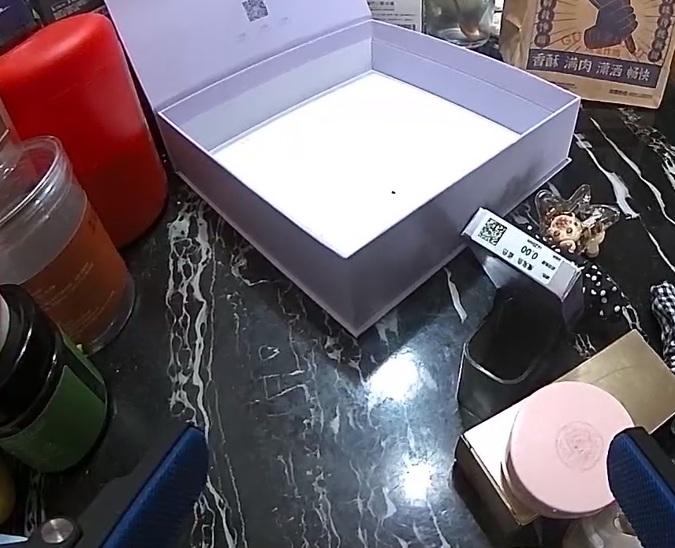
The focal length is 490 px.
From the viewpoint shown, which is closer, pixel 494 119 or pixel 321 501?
pixel 321 501

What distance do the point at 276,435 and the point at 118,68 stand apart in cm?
24.0

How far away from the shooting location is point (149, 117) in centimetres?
34.9

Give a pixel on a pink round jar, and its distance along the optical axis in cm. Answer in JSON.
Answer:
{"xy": [564, 452], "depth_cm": 14.5}

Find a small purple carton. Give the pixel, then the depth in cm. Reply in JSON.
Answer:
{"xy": [524, 263], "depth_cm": 17.6}

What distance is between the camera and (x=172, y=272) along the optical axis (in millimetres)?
305

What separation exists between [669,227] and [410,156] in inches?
7.84

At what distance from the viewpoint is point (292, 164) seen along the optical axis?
1.175 ft

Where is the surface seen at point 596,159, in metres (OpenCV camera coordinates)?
(0.203, -0.093, 0.337)

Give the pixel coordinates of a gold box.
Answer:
(619, 393)

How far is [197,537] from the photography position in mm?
195

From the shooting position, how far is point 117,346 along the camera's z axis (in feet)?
0.889

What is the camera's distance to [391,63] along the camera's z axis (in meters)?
0.427

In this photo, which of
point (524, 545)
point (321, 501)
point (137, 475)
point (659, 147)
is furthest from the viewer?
point (659, 147)

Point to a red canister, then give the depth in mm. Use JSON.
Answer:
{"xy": [87, 125], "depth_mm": 257}

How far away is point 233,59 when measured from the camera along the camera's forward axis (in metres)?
0.357

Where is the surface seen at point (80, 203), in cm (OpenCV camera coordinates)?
(-14.1, -3.8, 23.6)

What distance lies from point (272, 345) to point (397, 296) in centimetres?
7.3

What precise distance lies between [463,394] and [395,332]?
2.00 inches

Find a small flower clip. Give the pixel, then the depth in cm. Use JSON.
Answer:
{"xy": [572, 224], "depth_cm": 24.9}

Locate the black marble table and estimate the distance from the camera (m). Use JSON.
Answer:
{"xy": [280, 464], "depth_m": 0.216}

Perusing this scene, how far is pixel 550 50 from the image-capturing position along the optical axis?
36.3 centimetres

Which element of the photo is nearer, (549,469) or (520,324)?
(549,469)
